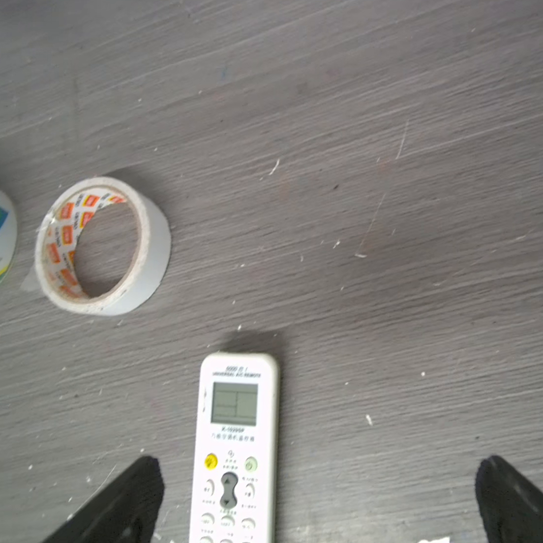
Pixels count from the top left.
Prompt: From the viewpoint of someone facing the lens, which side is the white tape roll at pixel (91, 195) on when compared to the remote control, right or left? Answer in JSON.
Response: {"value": "right"}

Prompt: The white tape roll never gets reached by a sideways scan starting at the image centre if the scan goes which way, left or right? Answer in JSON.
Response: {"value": "right"}

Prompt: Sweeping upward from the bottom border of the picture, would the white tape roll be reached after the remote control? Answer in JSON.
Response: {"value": "yes"}

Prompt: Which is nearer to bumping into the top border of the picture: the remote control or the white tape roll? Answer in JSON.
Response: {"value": "the white tape roll"}

